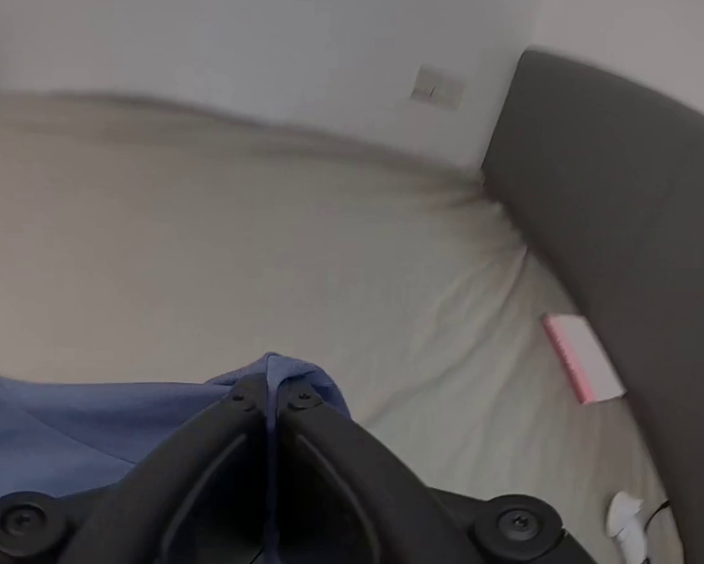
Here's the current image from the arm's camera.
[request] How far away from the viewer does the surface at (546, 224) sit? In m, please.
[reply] Depth: 0.881 m.
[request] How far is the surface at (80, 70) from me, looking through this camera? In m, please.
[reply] I'd say 0.837 m.
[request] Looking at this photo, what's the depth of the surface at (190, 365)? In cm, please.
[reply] Roughly 39.7 cm from the viewpoint.
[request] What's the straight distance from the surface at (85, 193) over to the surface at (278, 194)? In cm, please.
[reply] I get 41.7 cm.
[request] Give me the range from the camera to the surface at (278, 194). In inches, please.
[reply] About 29.5 in from the camera.
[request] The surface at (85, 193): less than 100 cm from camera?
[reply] yes
